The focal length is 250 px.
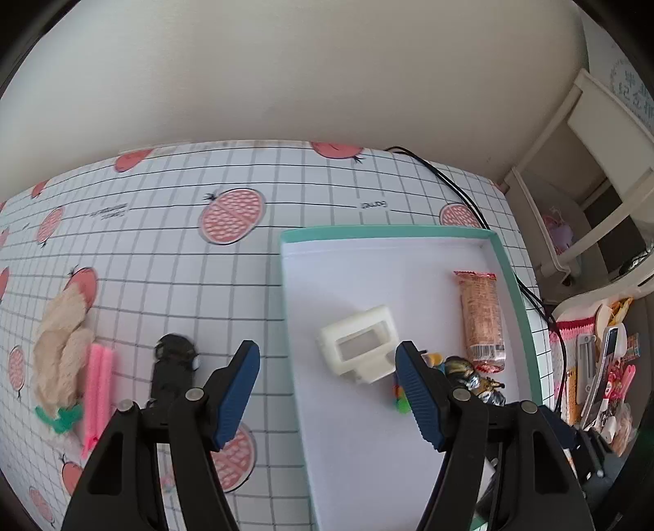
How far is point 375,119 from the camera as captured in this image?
318 millimetres

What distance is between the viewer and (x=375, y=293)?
0.684 ft

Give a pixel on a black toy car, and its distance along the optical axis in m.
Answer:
[174, 368], 0.144 m

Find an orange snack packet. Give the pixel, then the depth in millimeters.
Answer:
(482, 321), 186 millimeters

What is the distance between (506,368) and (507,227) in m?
0.199

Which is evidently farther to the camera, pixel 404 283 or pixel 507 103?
pixel 507 103

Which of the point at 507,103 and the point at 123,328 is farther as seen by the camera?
the point at 507,103

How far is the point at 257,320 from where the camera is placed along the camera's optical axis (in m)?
0.191

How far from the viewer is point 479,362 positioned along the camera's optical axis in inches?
6.83

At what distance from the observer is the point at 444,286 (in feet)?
0.726

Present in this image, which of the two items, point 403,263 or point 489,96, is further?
point 489,96

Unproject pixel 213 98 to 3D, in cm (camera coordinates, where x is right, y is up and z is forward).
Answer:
(-16.4, 26.8, 26.8)

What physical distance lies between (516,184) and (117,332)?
2.036ft

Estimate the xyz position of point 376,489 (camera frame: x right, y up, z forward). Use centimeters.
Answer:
(4.0, -16.4, 14.4)

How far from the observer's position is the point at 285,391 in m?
0.173

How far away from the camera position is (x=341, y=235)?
0.207 meters

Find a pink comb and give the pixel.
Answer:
[98, 392]

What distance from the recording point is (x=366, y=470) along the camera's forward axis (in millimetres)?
151

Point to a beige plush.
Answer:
[61,347]

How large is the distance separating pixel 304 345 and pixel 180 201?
0.196 m

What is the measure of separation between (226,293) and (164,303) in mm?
58
